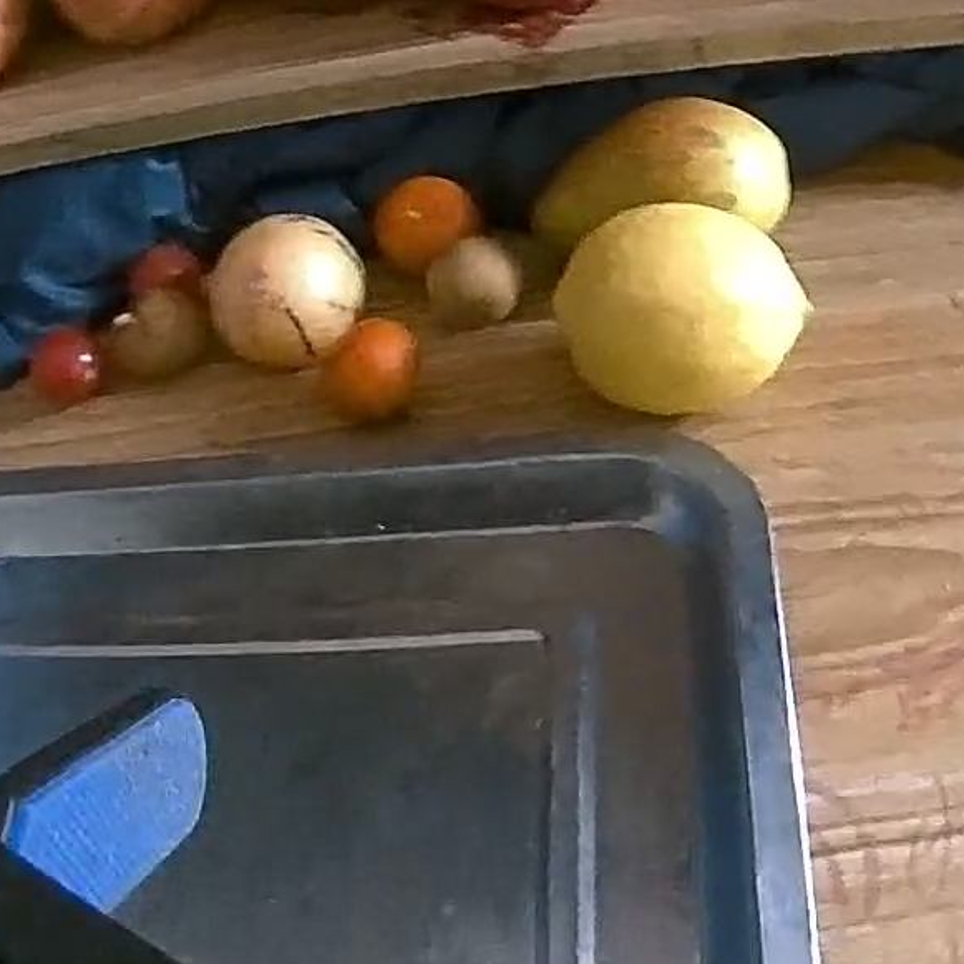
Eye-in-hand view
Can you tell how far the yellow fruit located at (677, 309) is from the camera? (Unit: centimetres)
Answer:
31 cm.
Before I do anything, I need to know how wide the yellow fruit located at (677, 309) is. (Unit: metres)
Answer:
0.06 m.
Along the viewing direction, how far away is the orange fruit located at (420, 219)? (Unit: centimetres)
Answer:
38 cm.
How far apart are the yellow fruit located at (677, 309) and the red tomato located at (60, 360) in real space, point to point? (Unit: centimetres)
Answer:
20 cm.
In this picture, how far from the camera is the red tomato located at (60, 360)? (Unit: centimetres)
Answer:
36 cm.
